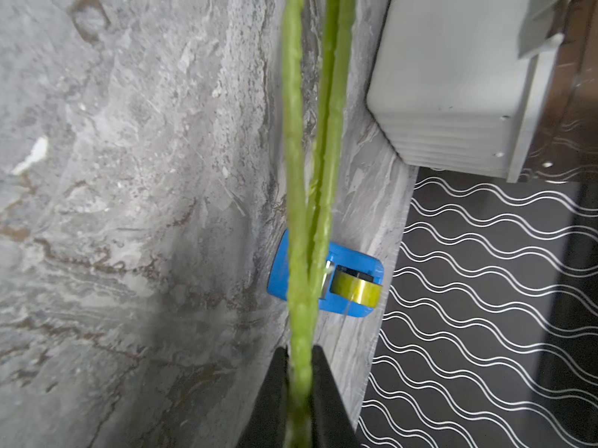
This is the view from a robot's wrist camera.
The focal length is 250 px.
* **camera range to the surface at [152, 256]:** 125 millimetres.
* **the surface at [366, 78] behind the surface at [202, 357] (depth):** 83 millimetres.
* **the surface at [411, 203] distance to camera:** 492 millimetres.
